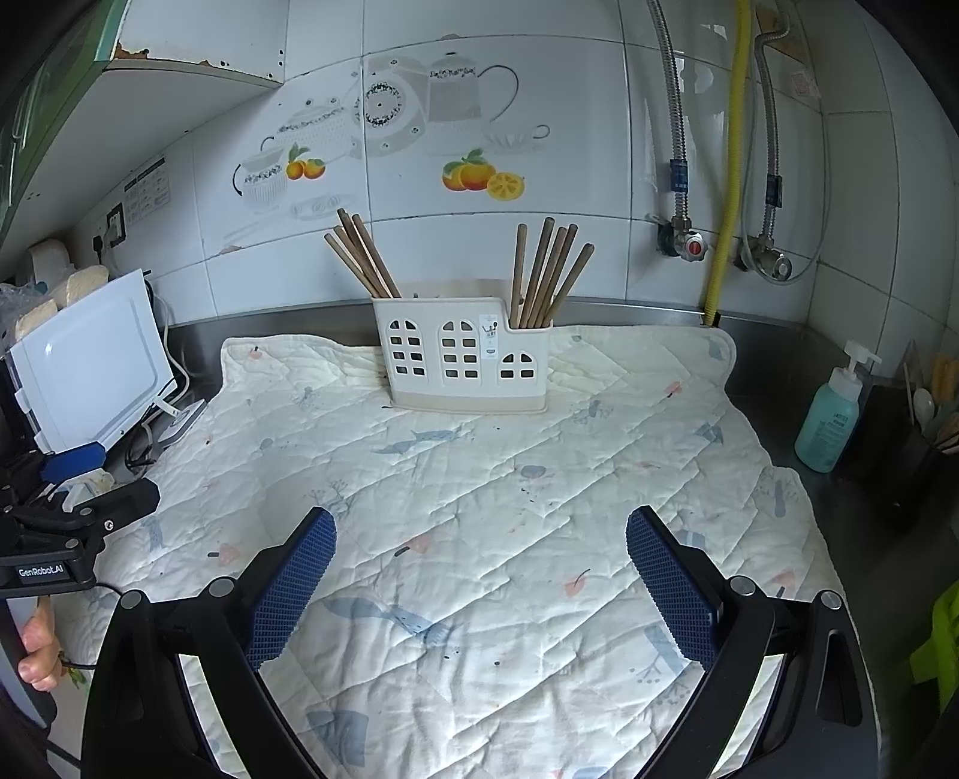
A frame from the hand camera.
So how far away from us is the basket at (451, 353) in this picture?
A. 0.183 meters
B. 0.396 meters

B. 0.396 meters

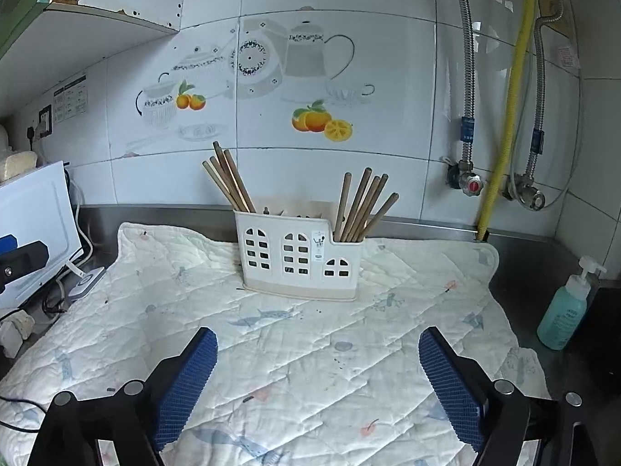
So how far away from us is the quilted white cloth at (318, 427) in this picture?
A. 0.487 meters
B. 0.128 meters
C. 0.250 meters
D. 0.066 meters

C. 0.250 meters

